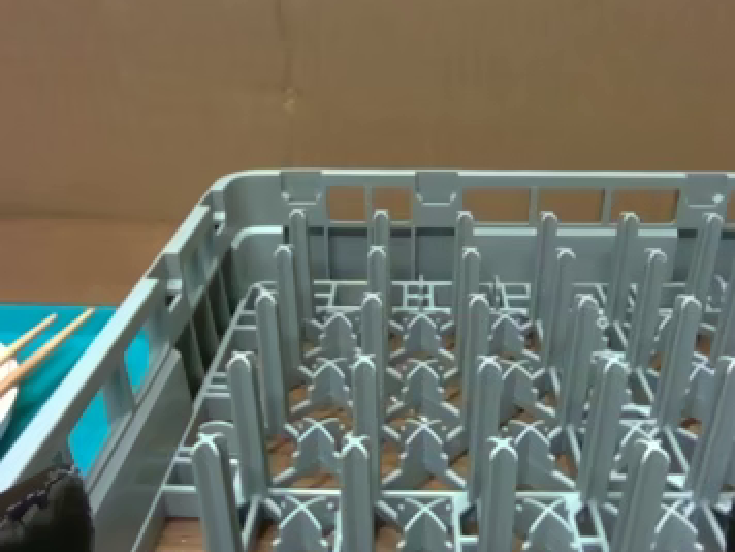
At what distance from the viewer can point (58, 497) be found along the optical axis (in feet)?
0.298

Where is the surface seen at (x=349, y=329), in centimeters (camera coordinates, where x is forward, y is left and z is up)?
(41.9, 1.0, -3.3)

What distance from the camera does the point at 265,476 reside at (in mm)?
314

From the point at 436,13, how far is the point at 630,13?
15.7cm

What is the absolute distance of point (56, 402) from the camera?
9.81 inches

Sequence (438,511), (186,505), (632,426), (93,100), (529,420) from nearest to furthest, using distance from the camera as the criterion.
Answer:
(438,511) → (186,505) → (632,426) → (529,420) → (93,100)

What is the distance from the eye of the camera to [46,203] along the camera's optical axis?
0.665 metres

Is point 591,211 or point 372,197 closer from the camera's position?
point 372,197

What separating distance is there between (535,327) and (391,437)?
0.145 meters

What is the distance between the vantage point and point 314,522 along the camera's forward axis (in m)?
0.292

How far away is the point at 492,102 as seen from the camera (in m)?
0.569

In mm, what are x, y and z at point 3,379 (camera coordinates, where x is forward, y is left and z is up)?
(374, 196, -56)

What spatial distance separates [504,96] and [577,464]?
0.344m

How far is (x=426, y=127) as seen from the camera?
0.586 m

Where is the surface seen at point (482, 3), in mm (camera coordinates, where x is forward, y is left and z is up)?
(534, -94, 222)

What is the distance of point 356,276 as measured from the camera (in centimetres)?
49.6

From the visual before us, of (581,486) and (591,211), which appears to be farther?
(591,211)

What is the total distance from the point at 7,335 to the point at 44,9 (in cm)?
29.4

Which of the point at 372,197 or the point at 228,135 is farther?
the point at 228,135

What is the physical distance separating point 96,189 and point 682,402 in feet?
1.785

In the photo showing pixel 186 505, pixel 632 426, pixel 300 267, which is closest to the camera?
pixel 186 505

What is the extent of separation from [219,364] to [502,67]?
33.7cm

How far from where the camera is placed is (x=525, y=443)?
0.321m
